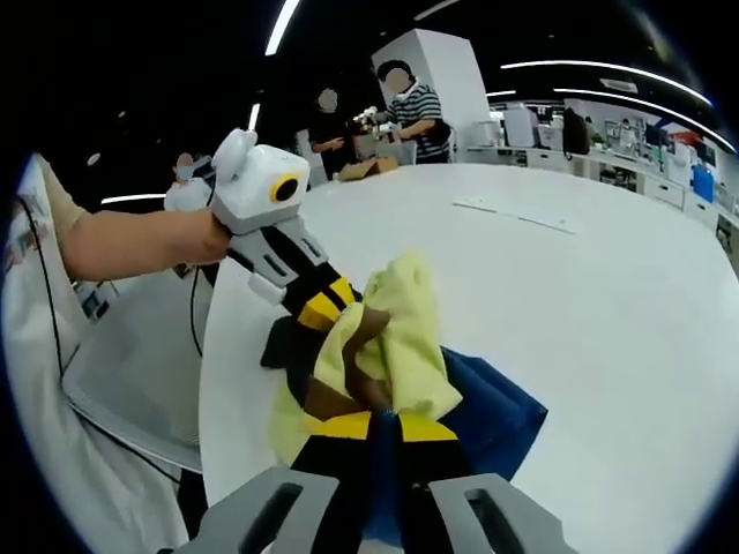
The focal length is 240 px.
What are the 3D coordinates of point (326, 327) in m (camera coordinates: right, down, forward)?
(-0.040, 0.024, 0.188)

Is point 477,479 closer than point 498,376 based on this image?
Yes

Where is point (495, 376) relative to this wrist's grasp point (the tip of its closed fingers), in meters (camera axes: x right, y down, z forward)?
(0.071, 0.000, 0.022)

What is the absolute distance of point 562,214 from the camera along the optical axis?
1.162 ft

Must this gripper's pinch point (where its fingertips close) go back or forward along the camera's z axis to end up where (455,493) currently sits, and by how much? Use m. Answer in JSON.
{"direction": "back", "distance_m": 0.080}

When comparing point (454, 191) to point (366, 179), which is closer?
point (454, 191)

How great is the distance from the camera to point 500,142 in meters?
1.994

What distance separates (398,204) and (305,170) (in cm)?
45.2

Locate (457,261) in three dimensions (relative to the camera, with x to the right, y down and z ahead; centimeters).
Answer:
(10.5, -4.6, 30.8)

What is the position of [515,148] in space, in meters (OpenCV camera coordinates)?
(1.349, -1.453, 1.792)

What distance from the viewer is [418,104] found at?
1.276 meters

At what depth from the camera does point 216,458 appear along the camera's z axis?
0.489 feet

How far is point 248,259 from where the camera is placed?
17.3 centimetres

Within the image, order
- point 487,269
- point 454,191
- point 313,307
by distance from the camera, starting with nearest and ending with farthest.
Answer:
point 313,307 → point 487,269 → point 454,191

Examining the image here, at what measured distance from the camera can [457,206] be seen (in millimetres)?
492

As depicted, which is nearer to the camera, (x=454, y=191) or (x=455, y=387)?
(x=455, y=387)

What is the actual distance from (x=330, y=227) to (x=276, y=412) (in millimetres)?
489

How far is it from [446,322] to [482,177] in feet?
2.293

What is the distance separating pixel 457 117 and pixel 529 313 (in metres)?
3.127

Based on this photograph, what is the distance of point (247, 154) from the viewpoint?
156 millimetres

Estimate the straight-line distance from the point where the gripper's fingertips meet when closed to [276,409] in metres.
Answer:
0.117

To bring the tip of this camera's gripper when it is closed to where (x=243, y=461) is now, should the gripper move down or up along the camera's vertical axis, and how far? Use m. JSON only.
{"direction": "down", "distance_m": 0.080}

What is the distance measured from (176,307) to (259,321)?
0.229m

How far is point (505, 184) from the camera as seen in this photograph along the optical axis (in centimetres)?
57.6

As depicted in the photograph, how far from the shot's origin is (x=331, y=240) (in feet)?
1.644

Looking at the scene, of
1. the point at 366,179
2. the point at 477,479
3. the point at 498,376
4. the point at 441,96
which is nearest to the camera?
the point at 477,479

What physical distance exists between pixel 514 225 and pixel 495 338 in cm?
26.0
